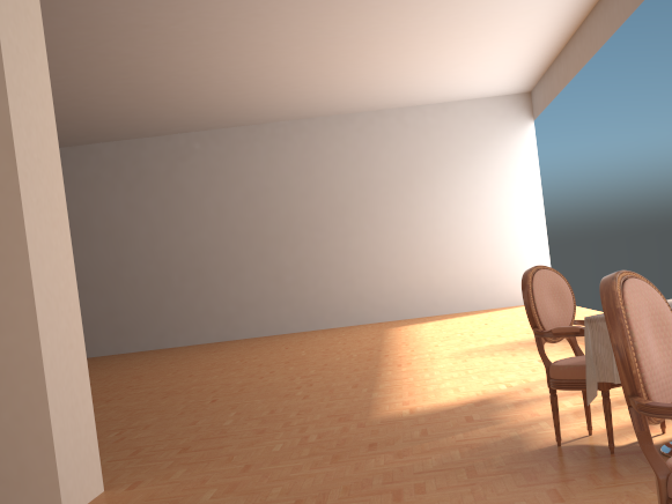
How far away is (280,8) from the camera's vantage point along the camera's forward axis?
1155 centimetres

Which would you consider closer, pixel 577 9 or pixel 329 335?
pixel 577 9

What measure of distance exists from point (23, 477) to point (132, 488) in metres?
0.75

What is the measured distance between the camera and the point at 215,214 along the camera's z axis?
19703 millimetres

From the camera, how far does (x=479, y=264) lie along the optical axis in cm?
1937

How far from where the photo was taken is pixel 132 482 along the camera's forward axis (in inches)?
226

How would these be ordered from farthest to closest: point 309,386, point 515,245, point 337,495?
1. point 515,245
2. point 309,386
3. point 337,495

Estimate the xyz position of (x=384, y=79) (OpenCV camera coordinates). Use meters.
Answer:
(0.78, -2.75, 16.44)

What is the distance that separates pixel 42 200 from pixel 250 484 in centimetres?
177

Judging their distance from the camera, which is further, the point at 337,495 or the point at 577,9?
the point at 577,9

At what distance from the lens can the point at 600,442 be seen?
5.10m

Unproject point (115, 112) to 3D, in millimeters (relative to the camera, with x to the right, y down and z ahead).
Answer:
(-3511, -2217, 16855)

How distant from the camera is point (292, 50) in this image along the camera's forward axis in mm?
13681

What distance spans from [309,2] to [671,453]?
8004 mm

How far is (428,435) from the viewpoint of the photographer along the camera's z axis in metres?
6.01

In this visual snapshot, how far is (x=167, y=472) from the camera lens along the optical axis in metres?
5.93

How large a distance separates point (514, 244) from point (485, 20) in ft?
22.9

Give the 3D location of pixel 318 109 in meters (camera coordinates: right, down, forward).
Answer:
(-0.30, -2.56, 18.68)

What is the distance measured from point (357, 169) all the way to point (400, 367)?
31.5 feet

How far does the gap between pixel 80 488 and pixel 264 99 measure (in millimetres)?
12486

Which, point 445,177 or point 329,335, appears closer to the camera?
point 329,335

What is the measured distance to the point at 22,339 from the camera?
4.96 m

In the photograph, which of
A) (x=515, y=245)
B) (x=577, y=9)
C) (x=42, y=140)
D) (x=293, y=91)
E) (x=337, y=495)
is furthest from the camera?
(x=515, y=245)
